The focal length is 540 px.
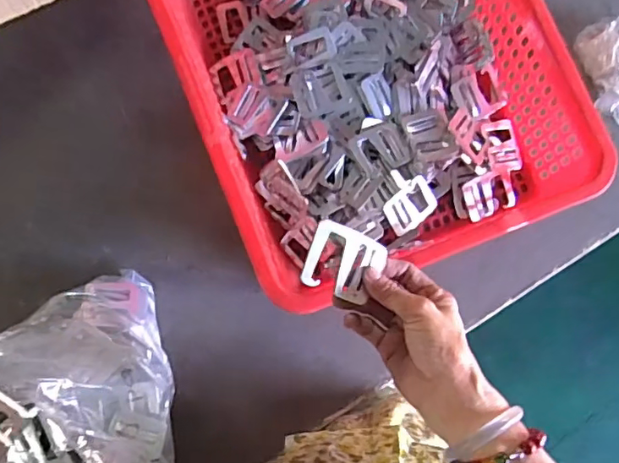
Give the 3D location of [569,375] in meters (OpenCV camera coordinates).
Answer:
(0.824, 0.457, 1.636)

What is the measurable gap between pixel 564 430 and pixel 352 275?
1612 mm

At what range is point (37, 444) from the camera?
1.698 ft

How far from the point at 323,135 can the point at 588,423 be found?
1.51m

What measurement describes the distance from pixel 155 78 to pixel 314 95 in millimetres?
205

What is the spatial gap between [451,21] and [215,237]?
1.270 ft

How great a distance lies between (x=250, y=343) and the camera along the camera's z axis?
24.28 inches

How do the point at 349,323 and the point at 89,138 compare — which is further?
the point at 89,138

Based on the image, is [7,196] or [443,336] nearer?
[443,336]

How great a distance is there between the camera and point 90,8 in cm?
70.3

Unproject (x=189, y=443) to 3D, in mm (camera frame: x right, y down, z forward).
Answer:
(-137, 247, 620)

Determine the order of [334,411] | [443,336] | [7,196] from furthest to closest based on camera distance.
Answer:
1. [7,196]
2. [334,411]
3. [443,336]

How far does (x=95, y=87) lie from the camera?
2.256ft

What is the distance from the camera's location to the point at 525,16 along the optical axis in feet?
1.89

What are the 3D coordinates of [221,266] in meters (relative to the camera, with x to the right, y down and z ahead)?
(-0.102, 0.042, 0.638)

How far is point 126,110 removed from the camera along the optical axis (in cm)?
68.1

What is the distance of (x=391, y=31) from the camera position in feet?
2.09

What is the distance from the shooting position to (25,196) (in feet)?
2.17

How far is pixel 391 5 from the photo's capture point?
2.084 feet

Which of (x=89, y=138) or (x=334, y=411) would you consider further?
(x=89, y=138)

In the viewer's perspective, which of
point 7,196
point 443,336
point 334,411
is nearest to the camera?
point 443,336

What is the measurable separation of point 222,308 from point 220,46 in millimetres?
324

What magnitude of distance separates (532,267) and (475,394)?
12.57 inches
